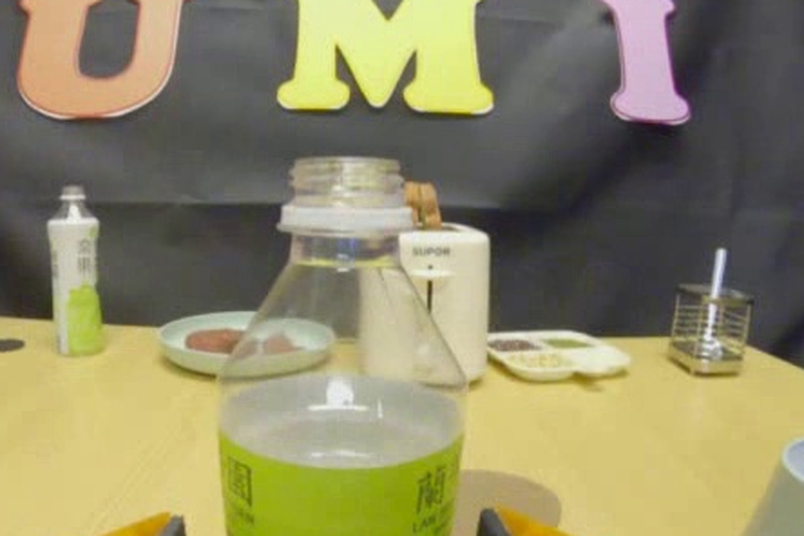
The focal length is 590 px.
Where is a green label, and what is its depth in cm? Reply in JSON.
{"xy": [337, 527], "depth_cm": 10.3}
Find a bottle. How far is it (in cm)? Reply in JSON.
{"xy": [346, 382], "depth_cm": 10.9}
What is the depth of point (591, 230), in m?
0.84
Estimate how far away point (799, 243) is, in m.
0.83
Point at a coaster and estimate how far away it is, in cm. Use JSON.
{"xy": [482, 486], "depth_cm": 33.8}
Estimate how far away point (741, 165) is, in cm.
82.4
